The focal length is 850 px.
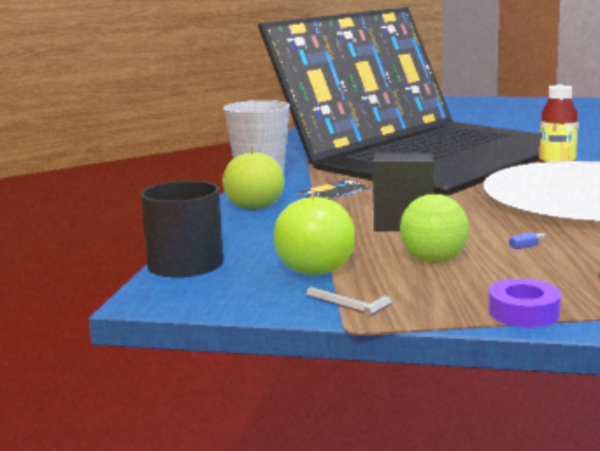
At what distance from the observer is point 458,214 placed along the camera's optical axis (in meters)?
0.803

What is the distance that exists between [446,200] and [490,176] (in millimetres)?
279

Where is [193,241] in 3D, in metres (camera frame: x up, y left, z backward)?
(-0.014, 0.101, -0.819)

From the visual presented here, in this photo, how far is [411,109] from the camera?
1359 mm

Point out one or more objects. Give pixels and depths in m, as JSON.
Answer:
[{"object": "mug", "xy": [183, 229], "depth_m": 0.812}, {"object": "cup", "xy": [258, 128], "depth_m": 1.089}]

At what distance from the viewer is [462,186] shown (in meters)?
1.062

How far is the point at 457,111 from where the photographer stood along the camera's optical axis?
5.173 feet

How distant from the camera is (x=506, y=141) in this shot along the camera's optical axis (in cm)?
126.7

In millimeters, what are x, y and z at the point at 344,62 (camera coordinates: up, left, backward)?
(251, -69, -1287)

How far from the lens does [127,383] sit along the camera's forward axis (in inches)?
78.84

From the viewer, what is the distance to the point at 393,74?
1354mm

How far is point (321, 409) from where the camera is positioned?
1853 mm

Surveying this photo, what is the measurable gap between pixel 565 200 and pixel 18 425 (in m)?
1.325

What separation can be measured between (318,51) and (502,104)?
1.723 ft

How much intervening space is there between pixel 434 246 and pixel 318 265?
0.366 feet
